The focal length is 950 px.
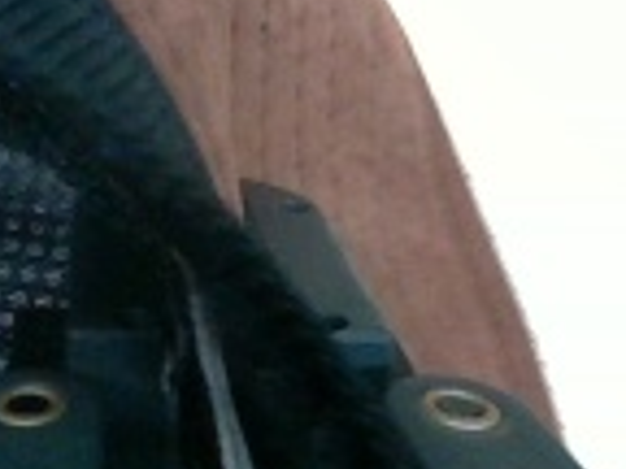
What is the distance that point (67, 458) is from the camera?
0.066 meters

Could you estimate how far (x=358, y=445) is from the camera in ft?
0.235

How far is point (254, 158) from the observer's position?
128mm

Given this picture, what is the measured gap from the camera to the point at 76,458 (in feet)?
0.218

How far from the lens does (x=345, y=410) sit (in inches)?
2.91
